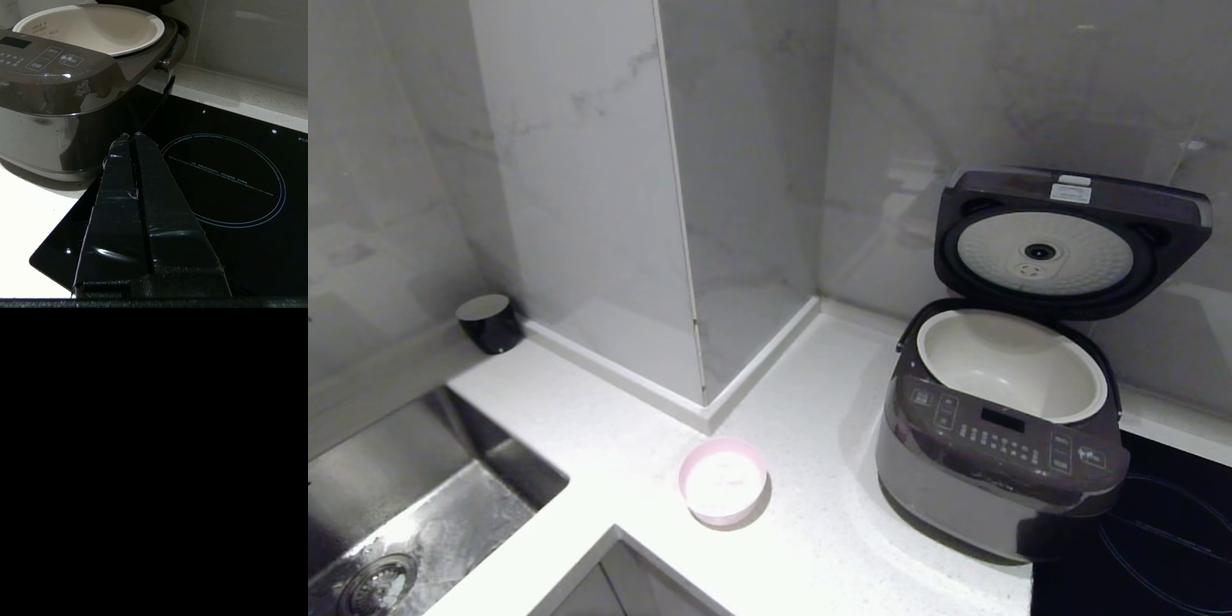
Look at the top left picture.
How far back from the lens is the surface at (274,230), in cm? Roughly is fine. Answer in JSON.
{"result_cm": 38}
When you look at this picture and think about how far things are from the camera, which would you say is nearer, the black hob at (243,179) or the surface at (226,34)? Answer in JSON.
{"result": "black hob at (243,179)"}
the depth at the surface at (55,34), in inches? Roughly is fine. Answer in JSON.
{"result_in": 19}
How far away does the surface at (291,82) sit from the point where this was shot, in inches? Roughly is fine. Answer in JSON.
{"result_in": 22}
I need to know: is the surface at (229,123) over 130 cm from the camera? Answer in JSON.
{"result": false}
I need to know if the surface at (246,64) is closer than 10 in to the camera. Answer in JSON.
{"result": false}
